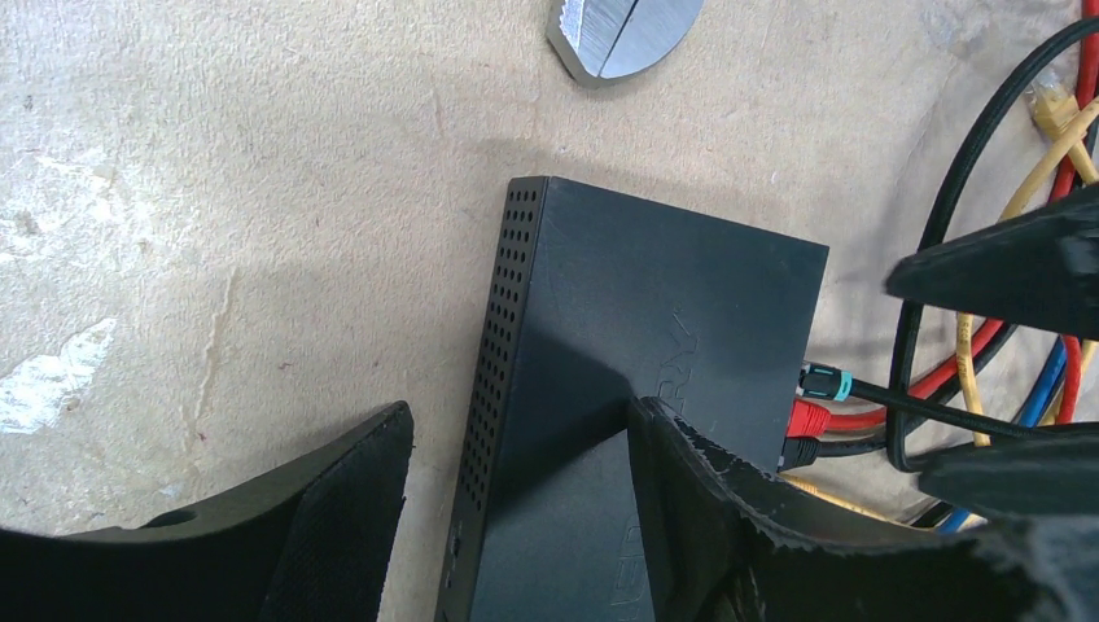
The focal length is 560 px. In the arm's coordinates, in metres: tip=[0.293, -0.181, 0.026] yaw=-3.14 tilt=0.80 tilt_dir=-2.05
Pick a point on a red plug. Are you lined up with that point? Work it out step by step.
Red plug: pixel (810, 415)
Going straight down, the gripper lands at: (528, 407)
Gap right in the image ≈ 0.110 m
Gap up in the image ≈ -0.018 m
Image right, in the arm's axes = (cos(yaw), sin(yaw)) = (cos(-3.14), sin(-3.14)) = (-1.000, -0.002)
Image up, in the arm's axes = (-sin(yaw), cos(yaw)) = (0.002, -1.000)
Move = gap right · image right + gap up · image up = 0.110 · (-1.000, -0.002) + (-0.018) · (0.002, -1.000) = (-0.110, 0.018) m
Target = tip + move = (0.293, -0.181) + (-0.110, 0.018) = (0.183, -0.163) m
Length of the move = √((-0.110)² + 0.018²) = 0.111 m
Lined up (within 0.02 m)? 0.111 ≥ 0.02, so no
